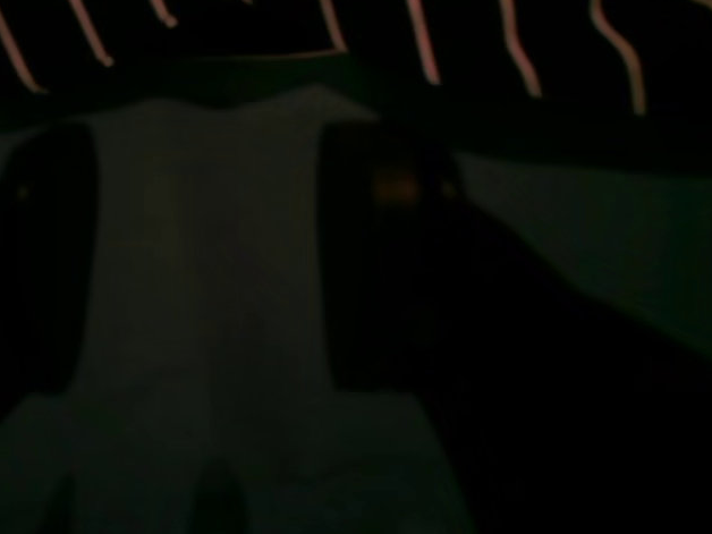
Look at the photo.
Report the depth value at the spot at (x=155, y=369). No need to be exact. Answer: Approx. 200 millimeters
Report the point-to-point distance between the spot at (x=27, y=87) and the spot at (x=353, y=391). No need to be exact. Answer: Approx. 153 millimeters
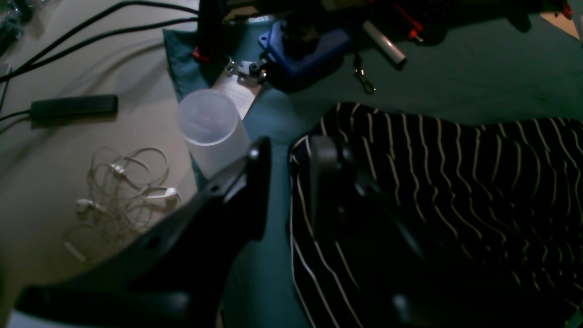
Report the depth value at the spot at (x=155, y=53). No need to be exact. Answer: Approx. 394 millimeters
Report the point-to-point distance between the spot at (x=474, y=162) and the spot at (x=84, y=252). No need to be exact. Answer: Approx. 556 millimeters
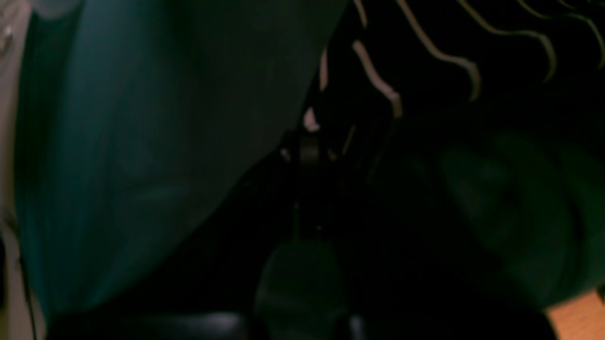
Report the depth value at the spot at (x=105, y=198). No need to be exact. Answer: Approx. 232 millimeters
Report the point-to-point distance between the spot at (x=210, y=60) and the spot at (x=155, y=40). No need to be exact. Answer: Approx. 62 millimeters
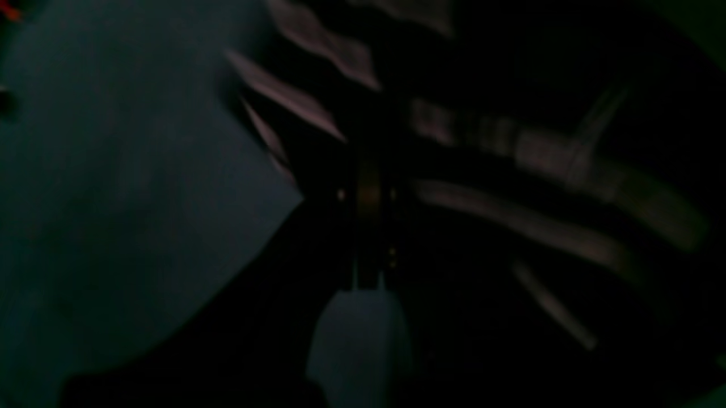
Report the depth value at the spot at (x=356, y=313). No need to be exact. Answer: Approx. 161 millimeters
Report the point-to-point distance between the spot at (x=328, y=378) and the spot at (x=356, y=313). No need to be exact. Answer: Approx. 40 millimeters
